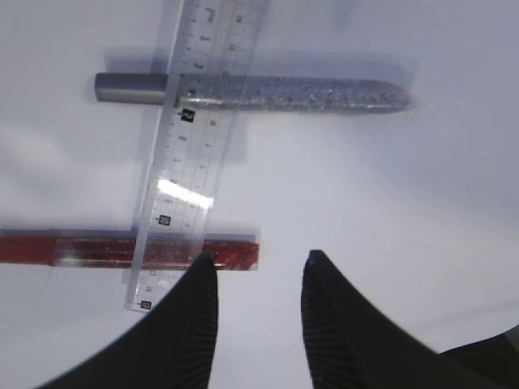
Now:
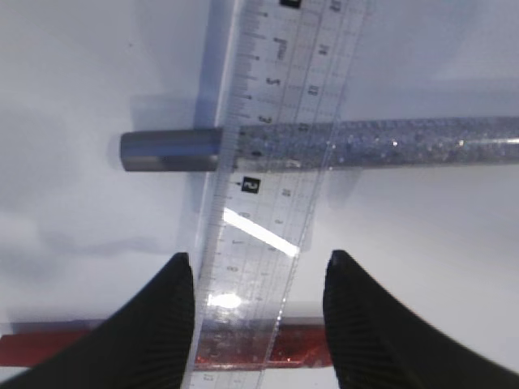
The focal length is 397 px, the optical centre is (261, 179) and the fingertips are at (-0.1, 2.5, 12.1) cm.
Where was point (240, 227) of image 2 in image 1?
[179, 148]
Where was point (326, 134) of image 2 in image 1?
[242, 80]
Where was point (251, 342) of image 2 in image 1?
[187, 247]
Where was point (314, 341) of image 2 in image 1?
[235, 249]
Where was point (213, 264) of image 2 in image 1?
[159, 177]
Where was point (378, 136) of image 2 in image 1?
[279, 86]
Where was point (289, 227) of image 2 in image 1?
[215, 149]
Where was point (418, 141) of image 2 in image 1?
[305, 91]
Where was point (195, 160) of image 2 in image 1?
[149, 94]
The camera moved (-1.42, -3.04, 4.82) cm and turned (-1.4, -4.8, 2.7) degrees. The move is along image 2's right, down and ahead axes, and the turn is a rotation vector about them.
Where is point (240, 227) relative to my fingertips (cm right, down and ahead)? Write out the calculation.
Same point in image 1: (179, 148)
Lens distortion: small
Corrected for the turn = (179, 148) rotated by (1.4, 4.8, -2.7) degrees = (211, 142)
Parallax in y = 142 - 227 = -85 px
Pixels from centre = 142 - 179 = -37 px
Depth = (focal length * move down - pixels from centre * move ahead) / parallax = (397 * (-3.04) - (-37) * 4.82) / (-85) = (-1206.88 - (-178.34)) / (-85) = -1028.54 / (-85) = 12.1 cm
Right of the camera = (x - centre x) * depth / focal length = (240 - 261) * 12.1 / 397 = -0.6 cm
Down from the camera = (y - centre y) * depth / focal length = (227 - 179) * 12.1 / 397 = 1.5 cm
From the fingertips = (right, down, depth) - fingertips = (-0.6, 1.5, 12.1) - (-0.1, 2.5, 12.1) = (-0.5, -1.0, 0.0) cm
Would closing now pinch that exact spot? yes
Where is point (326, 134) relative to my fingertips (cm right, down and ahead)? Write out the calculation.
Same point in image 1: (242, 80)
Lens distortion: small
Corrected for the turn = (242, 80) rotated by (1.4, 4.8, -2.7) degrees = (270, 70)
Parallax in y = 70 - 134 = -64 px
Pixels from centre = 70 - 179 = -109 px
Depth = (focal length * move down - pixels from centre * move ahead) / parallax = (397 * (-3.04) - (-109) * 4.82) / (-64) = (-1206.88 - (-525.38)) / (-64) = -681.5 / (-64) = 10.6 cm
Right of the camera = (x - centre x) * depth / focal length = (326 - 261) * 10.6 / 397 = 1.7 cm
Down from the camera = (y - centre y) * depth / focal length = (134 - 179) * 10.6 / 397 = -1.2 cm
From the fingertips = (right, down, depth) - fingertips = (1.7, -1.2, 10.6) - (-0.1, 2.5, 12.1) = (1.8, -3.7, -1.5) cm
Would closing now pinch that exact spot? no
